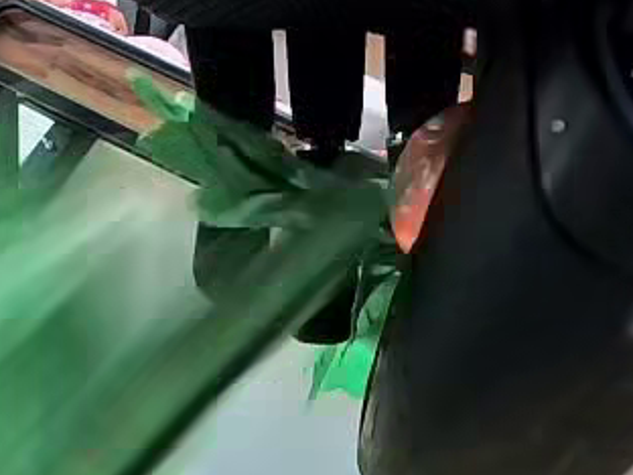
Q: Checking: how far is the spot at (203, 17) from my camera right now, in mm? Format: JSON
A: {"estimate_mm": 80}
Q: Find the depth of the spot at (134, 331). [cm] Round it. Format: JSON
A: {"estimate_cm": 16}
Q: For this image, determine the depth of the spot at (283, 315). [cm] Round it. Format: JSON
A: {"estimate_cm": 14}
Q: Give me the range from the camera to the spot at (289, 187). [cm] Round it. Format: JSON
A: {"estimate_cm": 14}
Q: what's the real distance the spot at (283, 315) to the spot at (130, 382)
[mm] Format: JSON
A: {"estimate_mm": 43}
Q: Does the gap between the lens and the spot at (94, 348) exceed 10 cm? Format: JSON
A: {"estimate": true}
